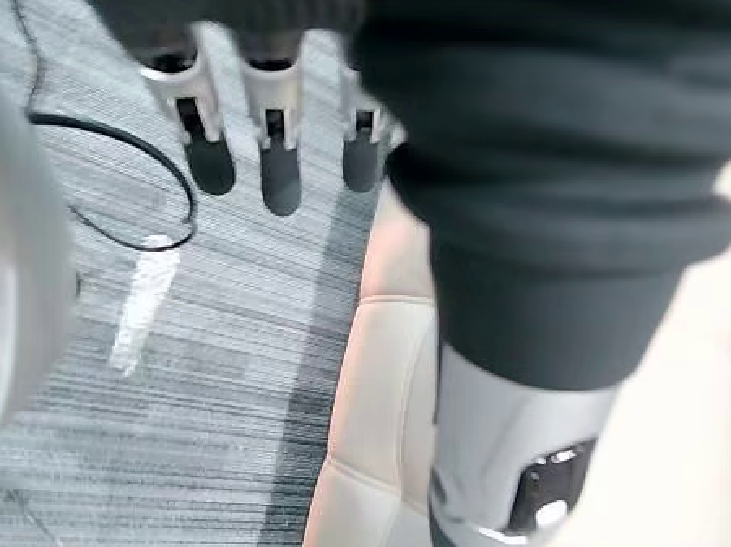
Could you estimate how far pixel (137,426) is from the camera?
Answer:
54.6 centimeters
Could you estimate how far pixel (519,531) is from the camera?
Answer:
7.7 centimeters
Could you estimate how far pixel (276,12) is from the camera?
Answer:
7.1 centimeters
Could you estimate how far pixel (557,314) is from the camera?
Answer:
5.6 centimeters
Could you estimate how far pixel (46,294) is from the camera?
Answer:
17.3 centimeters
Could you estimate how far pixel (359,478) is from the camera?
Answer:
54.0 centimeters
